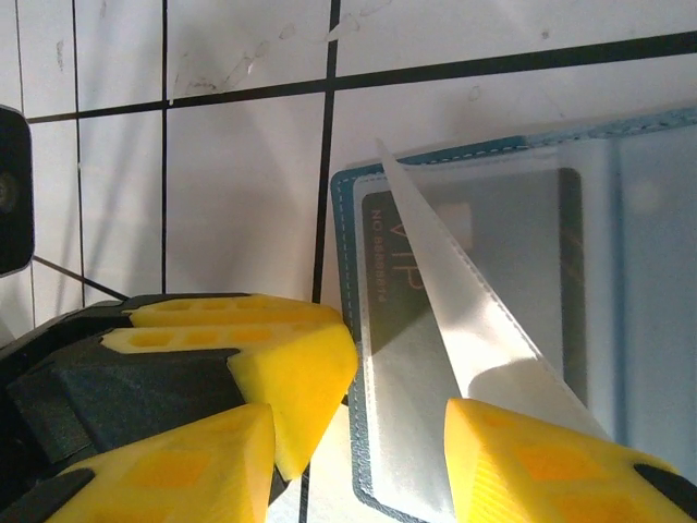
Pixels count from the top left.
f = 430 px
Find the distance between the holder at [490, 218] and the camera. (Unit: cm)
Estimated at 9.6 centimetres.
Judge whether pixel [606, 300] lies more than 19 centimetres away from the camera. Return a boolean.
False
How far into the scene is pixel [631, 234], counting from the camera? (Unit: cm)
Its depth is about 8.0 centimetres.
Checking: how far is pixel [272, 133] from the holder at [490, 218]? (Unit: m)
Around 0.089 metres, point to point.
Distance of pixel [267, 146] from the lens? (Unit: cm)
Somewhere near 15.4 centimetres.
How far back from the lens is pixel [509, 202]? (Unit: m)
Approximately 0.093 metres.
